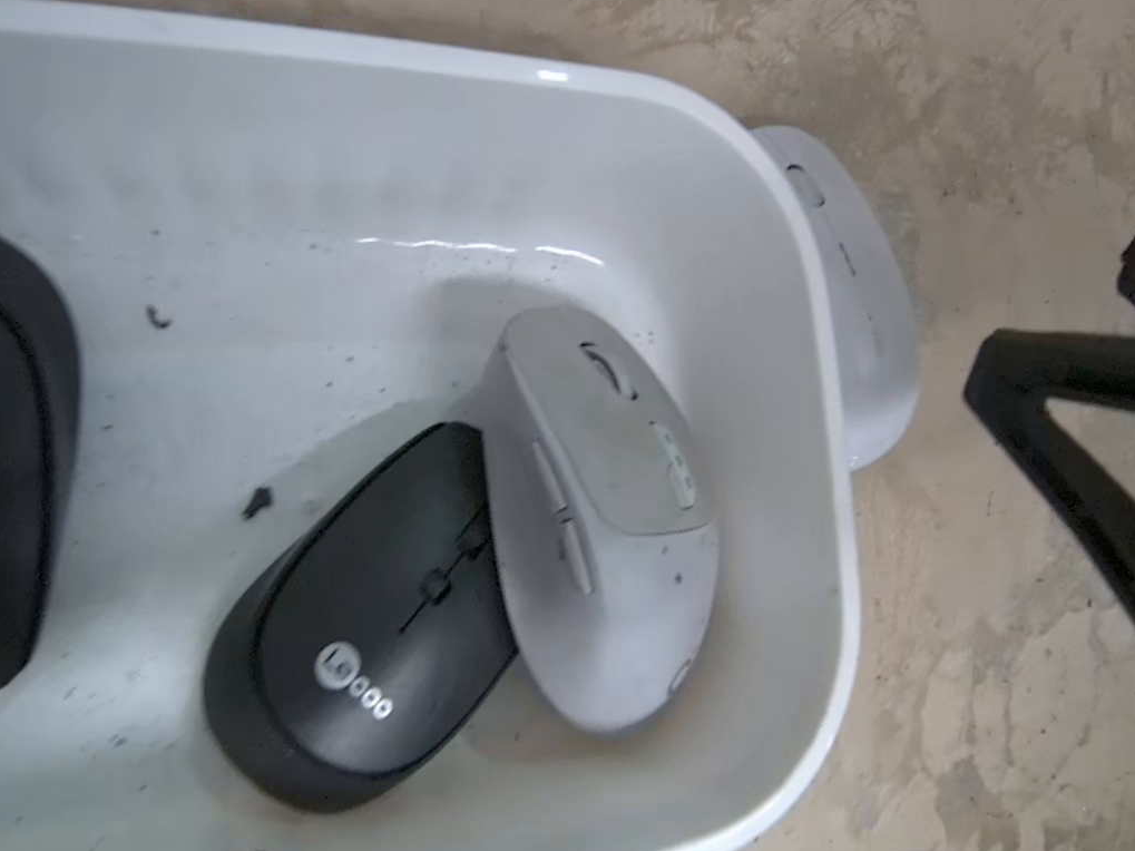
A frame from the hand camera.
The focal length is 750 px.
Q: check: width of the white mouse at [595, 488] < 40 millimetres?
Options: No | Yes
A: No
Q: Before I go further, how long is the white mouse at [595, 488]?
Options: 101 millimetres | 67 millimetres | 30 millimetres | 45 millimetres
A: 101 millimetres
